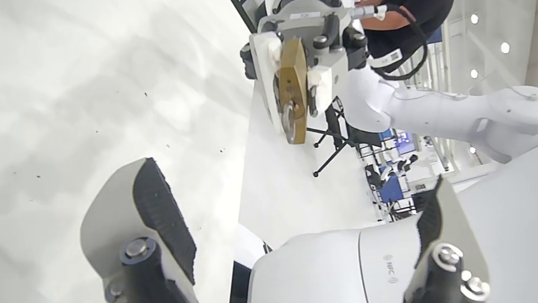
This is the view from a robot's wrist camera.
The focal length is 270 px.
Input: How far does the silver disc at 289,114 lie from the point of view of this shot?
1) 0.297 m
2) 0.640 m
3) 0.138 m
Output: 3) 0.138 m
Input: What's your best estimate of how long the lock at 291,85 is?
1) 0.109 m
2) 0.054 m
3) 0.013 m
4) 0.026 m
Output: 2) 0.054 m
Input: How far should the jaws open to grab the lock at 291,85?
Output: 0.014 m
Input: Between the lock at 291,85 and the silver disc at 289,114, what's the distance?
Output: 0.015 m
